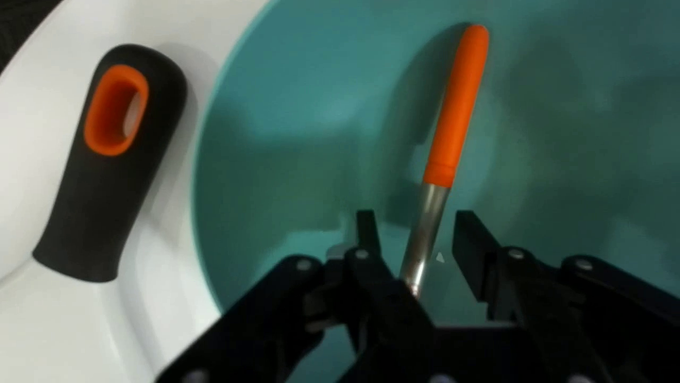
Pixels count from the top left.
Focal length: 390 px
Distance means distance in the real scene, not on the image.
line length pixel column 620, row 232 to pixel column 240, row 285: 15 centimetres.
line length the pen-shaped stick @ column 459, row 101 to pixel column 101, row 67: 14 centimetres.
